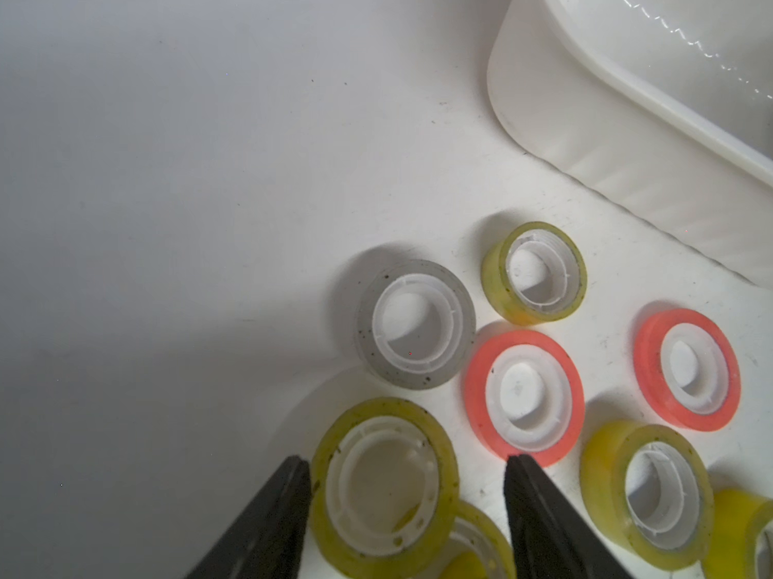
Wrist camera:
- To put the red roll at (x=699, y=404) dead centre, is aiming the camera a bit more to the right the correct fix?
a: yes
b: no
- a
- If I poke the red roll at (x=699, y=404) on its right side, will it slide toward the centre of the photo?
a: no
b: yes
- b
